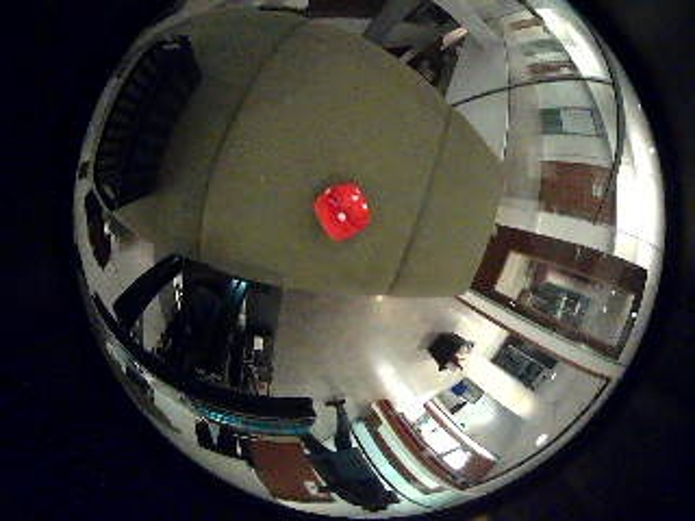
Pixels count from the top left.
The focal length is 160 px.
narrower than 52 mm, the red toy? Format: JSON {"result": false}
How far does the red toy lie from the point of view of this shot in mm? Format: JSON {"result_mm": 331}
